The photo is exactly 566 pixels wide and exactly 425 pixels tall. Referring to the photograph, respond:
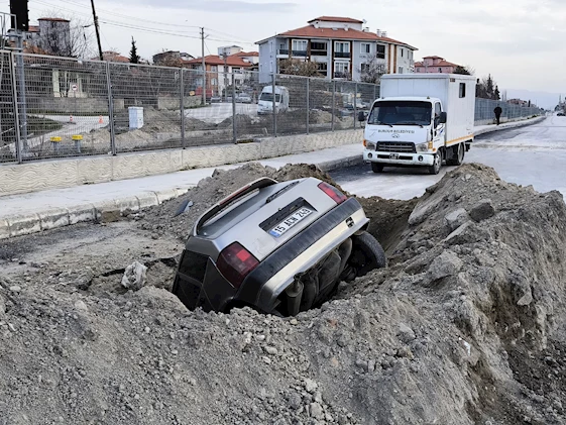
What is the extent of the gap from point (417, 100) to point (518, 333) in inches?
505

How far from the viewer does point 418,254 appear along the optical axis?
6.23 m

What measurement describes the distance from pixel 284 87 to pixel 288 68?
50209mm

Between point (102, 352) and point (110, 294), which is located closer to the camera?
point (102, 352)

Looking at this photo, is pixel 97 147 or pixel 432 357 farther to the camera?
pixel 97 147

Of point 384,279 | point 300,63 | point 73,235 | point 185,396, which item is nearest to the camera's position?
point 185,396

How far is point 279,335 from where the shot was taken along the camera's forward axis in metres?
3.92

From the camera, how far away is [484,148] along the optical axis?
25.9 meters

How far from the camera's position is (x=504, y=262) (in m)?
5.32

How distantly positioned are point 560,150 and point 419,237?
19836 mm

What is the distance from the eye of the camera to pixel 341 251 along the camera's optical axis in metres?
5.57

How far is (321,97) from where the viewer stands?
2387 cm

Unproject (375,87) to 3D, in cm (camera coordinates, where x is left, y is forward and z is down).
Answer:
(-434, 2996, -585)

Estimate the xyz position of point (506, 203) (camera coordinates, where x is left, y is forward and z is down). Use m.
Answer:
(-2.56, 7.32, -0.10)

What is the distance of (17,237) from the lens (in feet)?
28.4

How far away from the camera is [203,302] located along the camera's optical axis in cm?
489

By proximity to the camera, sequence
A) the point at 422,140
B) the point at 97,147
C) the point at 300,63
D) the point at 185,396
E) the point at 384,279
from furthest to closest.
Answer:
the point at 300,63 → the point at 422,140 → the point at 97,147 → the point at 384,279 → the point at 185,396

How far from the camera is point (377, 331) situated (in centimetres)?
403

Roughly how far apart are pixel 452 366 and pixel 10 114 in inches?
389

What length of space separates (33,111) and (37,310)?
9103 mm

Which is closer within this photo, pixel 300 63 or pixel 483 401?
pixel 483 401

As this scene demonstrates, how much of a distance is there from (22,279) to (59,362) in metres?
3.65

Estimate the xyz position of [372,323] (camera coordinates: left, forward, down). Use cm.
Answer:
(-57, 407, 70)
